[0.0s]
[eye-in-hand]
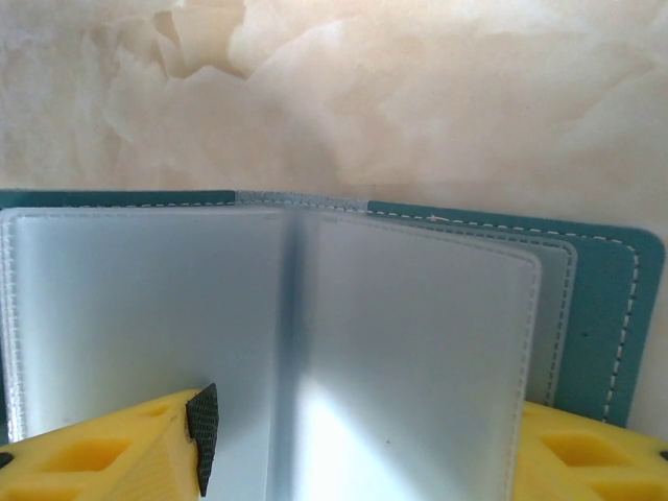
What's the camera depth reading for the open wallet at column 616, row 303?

Around 7.7 centimetres.

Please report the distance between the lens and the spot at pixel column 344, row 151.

Around 10.4 centimetres.

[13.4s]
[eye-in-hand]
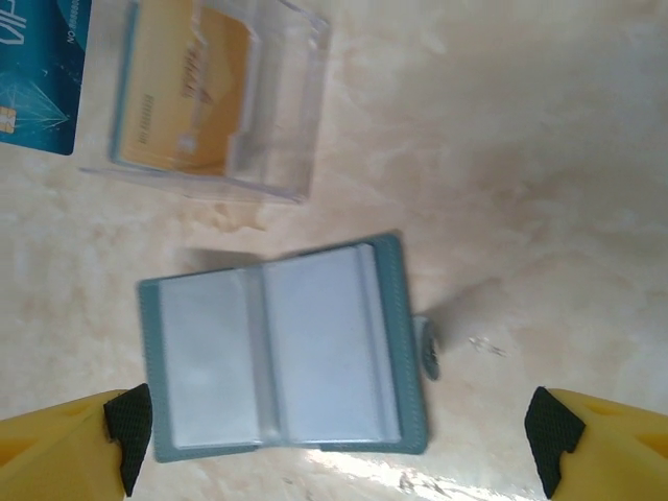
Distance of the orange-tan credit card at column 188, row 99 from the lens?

Around 21.4 centimetres.

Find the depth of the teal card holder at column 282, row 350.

Around 22.5 centimetres.

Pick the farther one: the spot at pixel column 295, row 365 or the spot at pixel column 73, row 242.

The spot at pixel column 73, row 242.

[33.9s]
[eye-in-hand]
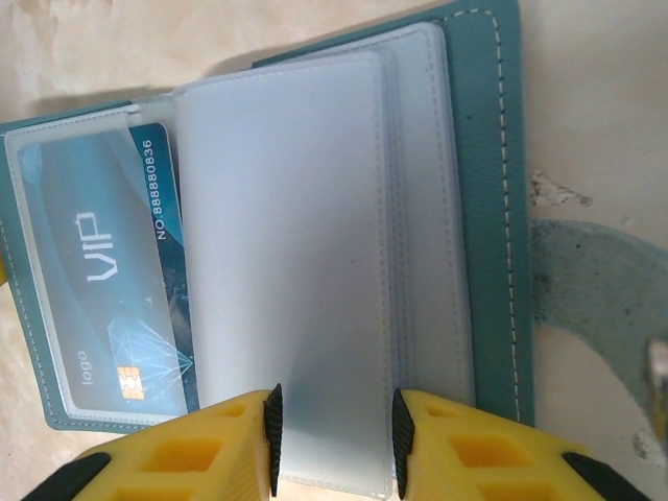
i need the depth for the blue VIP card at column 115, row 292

Around 12.0 centimetres.

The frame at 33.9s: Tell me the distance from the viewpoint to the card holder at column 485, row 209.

Around 7.9 centimetres.

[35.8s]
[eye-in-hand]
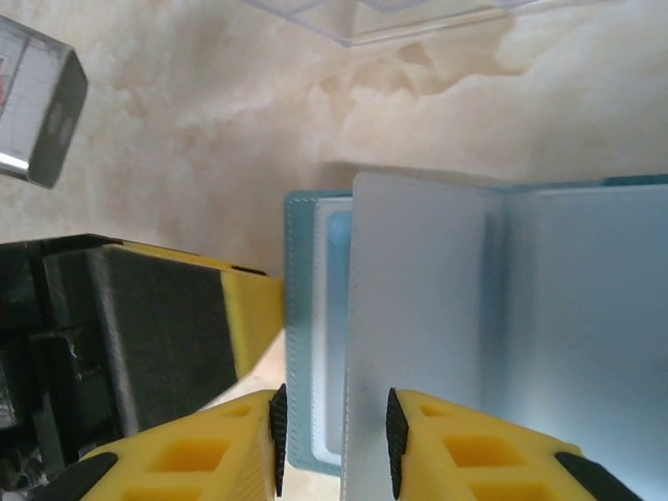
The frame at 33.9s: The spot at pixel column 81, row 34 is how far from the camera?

Around 12.9 centimetres.

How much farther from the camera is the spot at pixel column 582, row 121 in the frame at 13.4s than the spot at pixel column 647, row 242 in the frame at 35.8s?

7.2 centimetres.

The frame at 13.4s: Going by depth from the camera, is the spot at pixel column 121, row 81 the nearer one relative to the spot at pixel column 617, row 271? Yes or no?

No.

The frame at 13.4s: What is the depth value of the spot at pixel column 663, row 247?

Around 15.5 centimetres.

